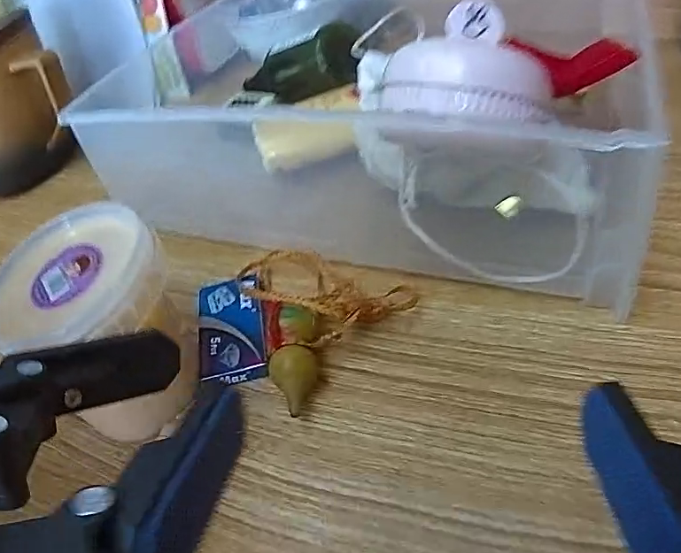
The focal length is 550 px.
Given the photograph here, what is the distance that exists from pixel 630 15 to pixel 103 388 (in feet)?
0.876

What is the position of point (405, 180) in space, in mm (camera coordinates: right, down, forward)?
(21, -32, 180)

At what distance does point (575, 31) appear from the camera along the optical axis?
9.86 inches

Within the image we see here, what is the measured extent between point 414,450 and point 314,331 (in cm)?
5.7

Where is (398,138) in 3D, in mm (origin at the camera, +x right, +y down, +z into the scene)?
(17, -43, 165)

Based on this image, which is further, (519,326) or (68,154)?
(68,154)

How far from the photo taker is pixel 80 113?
8.98 inches

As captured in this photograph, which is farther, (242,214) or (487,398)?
(242,214)

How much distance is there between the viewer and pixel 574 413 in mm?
161

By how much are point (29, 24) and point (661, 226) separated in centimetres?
39.8

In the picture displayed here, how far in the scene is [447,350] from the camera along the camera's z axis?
0.189m

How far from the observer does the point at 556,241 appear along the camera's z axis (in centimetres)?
17.1

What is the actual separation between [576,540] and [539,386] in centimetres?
5.5

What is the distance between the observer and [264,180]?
209mm

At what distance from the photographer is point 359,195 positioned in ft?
0.639

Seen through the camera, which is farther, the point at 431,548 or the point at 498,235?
the point at 498,235

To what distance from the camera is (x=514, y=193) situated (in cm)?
16.3
